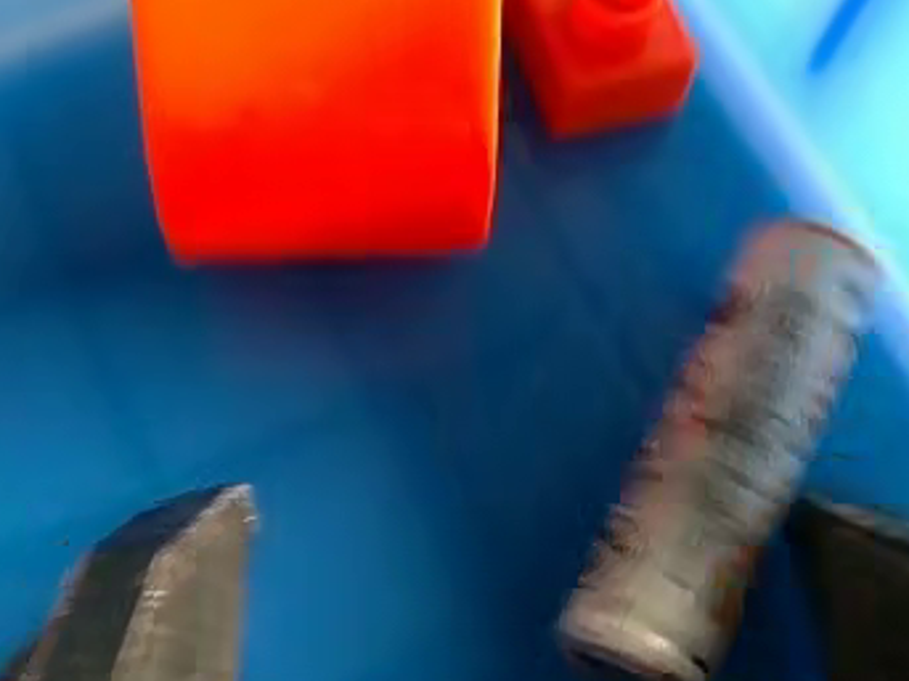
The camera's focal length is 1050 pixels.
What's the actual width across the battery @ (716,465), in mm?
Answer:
~14 mm
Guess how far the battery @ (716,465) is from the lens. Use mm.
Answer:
~94 mm
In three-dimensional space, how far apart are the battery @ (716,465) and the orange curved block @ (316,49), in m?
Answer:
~0.054 m
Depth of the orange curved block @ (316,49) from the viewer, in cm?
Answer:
~10.0 cm
